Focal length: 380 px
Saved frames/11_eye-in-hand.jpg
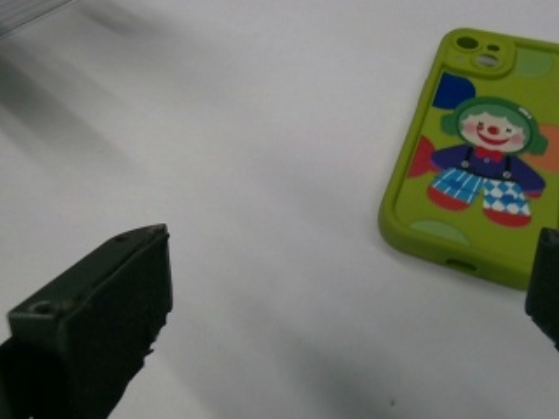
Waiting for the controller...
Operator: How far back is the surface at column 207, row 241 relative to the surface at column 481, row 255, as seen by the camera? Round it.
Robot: 3 cm
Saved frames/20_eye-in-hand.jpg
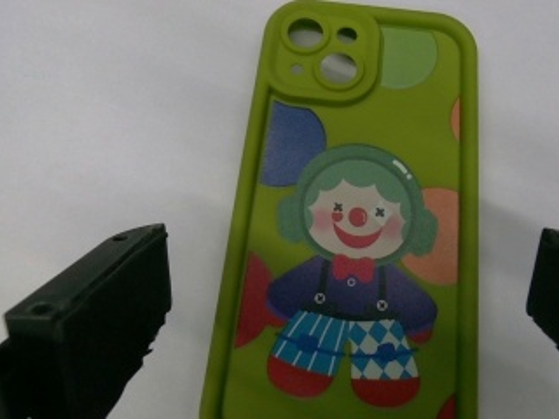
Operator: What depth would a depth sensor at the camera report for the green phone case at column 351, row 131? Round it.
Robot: 13 cm
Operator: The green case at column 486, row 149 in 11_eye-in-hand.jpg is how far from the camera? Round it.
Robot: 17 cm
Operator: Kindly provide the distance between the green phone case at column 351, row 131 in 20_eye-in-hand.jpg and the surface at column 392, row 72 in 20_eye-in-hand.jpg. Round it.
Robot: 3 cm
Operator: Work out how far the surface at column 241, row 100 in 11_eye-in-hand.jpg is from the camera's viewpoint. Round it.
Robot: 22 cm
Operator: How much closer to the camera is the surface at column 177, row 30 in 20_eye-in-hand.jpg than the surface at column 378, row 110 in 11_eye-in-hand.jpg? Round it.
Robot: 5 cm
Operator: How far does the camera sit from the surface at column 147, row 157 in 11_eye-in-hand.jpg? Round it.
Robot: 20 cm
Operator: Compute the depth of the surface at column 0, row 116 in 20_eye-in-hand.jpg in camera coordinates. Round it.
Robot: 14 cm
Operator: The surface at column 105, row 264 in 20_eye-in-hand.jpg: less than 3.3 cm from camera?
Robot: no
